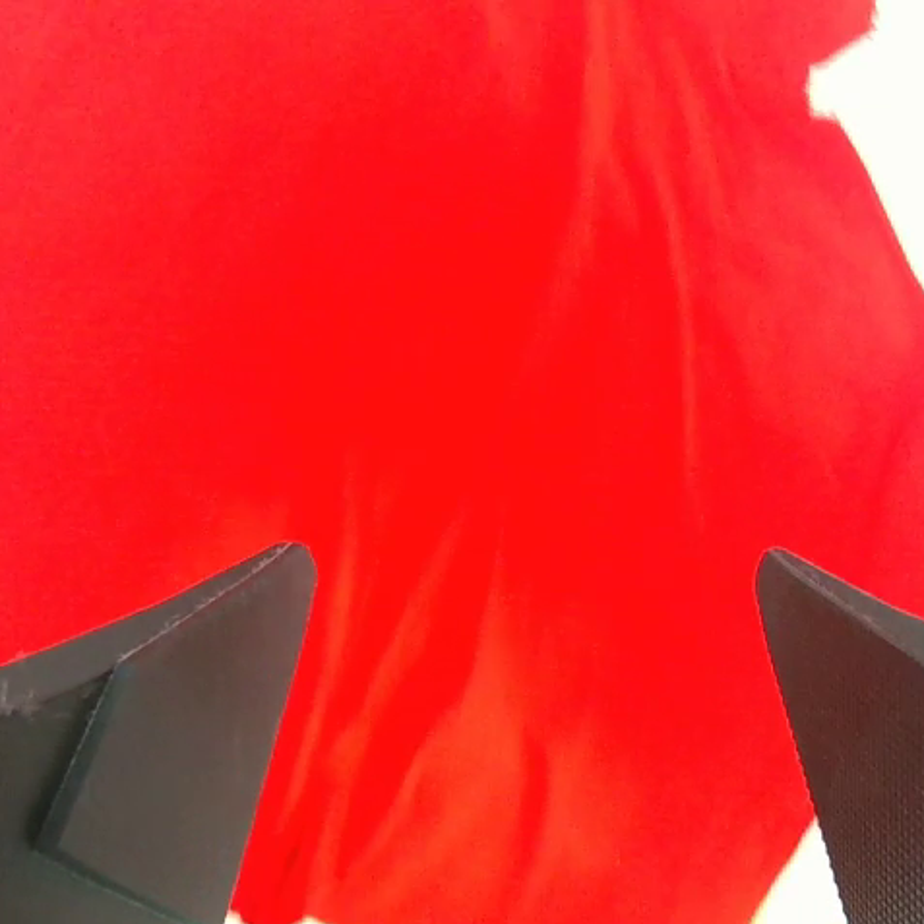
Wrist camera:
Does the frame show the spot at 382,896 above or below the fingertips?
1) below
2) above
1)
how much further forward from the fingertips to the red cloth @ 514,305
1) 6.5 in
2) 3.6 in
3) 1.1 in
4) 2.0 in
1)
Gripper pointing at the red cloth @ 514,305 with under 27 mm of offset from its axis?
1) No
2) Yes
1)
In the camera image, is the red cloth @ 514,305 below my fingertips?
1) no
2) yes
1)
